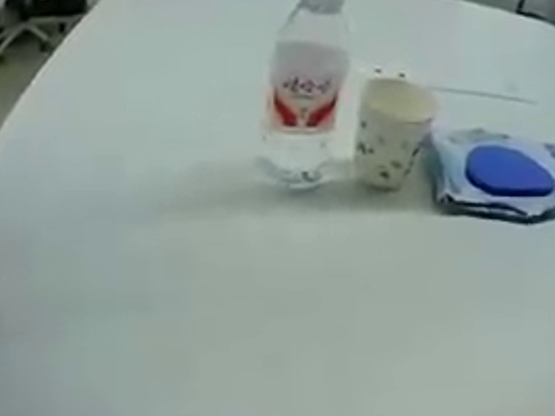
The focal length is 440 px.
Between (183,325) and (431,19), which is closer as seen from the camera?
(183,325)

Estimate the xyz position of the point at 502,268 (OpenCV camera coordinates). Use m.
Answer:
(0.180, 0.048, 0.317)

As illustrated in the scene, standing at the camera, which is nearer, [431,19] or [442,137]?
[442,137]

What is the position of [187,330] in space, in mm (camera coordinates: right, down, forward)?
(-60, 74, 267)

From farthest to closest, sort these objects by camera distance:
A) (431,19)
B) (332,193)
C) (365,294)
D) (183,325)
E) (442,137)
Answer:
1. (431,19)
2. (442,137)
3. (332,193)
4. (365,294)
5. (183,325)

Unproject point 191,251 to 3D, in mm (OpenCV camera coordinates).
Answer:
(-64, 30, 315)

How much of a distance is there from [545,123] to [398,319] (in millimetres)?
436

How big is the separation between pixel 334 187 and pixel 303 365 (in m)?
0.172

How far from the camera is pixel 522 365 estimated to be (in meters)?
0.249

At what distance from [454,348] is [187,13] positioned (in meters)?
0.676

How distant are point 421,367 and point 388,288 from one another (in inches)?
2.55

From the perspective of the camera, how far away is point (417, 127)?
32.7 centimetres

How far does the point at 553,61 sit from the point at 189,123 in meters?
0.788

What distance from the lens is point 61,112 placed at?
1.476 feet

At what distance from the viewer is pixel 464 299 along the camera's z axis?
29.2 centimetres

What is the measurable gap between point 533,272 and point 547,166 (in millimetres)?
171

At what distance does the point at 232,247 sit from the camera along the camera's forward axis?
1.050ft

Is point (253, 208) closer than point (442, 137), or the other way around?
point (253, 208)

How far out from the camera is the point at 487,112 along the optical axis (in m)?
0.521

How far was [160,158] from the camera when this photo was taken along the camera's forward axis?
0.393 metres

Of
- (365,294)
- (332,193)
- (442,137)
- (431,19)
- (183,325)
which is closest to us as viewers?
(183,325)

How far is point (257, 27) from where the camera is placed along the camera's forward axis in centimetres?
66.0

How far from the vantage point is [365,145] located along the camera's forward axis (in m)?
0.356
